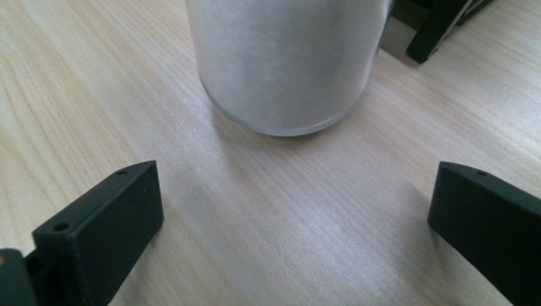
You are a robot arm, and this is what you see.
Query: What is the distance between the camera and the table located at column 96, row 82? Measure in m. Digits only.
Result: 0.15
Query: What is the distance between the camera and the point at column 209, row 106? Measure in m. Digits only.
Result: 0.15
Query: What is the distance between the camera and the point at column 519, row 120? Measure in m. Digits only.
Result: 0.15
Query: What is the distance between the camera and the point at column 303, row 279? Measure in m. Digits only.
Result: 0.11
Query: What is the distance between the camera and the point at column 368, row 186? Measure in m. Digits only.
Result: 0.13
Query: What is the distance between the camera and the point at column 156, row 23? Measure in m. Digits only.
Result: 0.17
